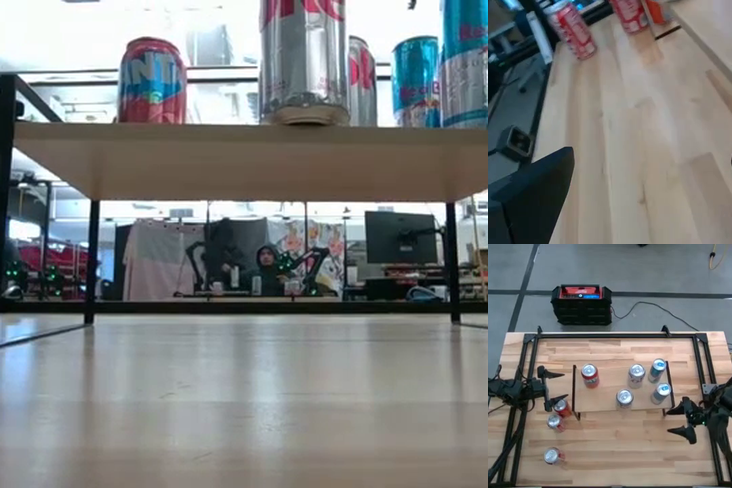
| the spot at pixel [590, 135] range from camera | 36.6 cm. |
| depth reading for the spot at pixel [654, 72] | 38.4 cm. |
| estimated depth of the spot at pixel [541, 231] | 8.1 cm. |
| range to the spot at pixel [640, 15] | 48.8 cm. |
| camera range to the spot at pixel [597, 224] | 26.5 cm. |
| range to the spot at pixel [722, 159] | 23.3 cm. |
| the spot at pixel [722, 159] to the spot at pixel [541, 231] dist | 21.3 cm. |
